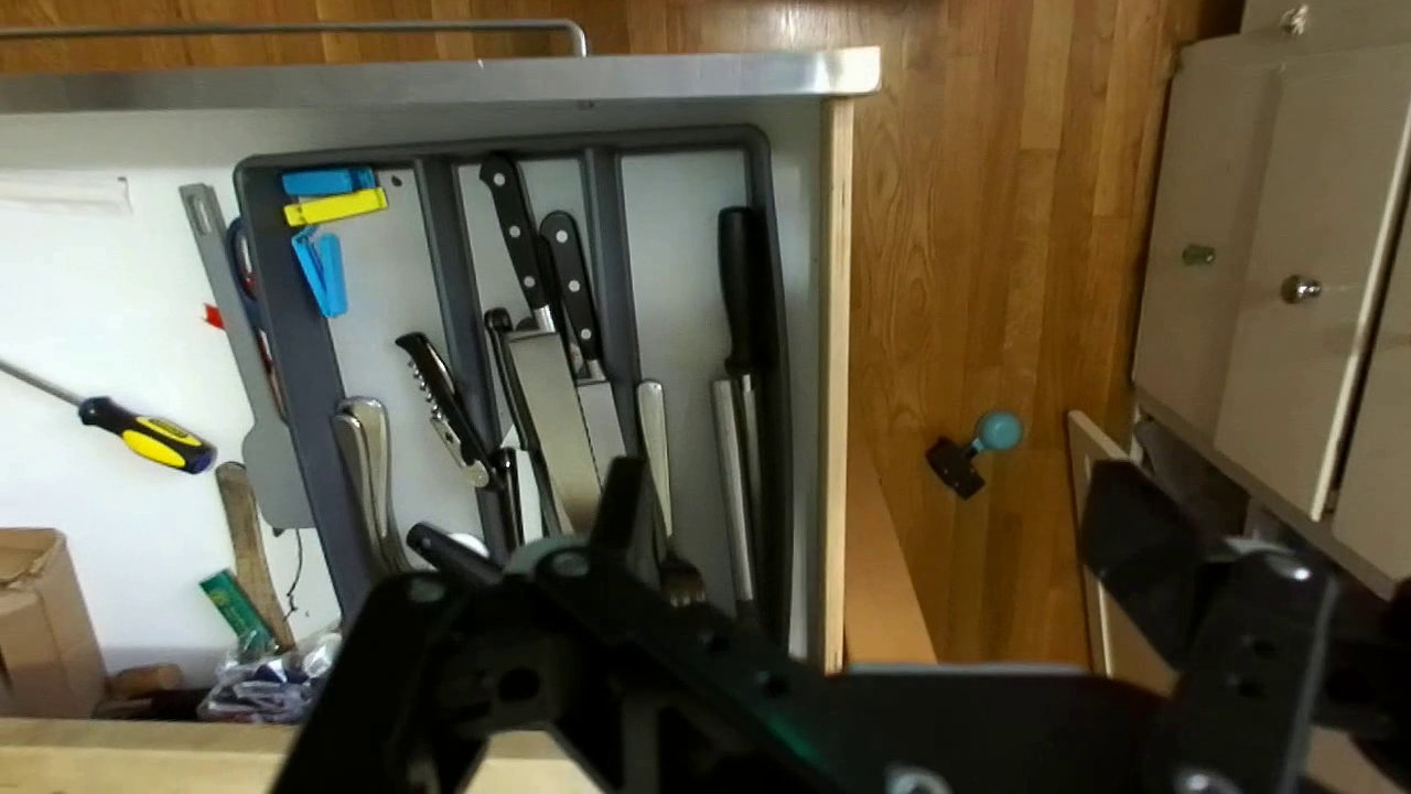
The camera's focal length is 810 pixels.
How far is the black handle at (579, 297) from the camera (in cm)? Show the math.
Actual size ≈ 10.3 cm
Edges: (553, 212), (598, 360)
Size in pixels = √((598 - 553)² + (360 - 212)²) = 155 px
Distance = focal length · actual size / size in pixels = 810 · 10.3 / 155 = 53.8 cm
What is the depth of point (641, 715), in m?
0.10
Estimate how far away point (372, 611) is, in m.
0.10
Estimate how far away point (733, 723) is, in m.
0.08
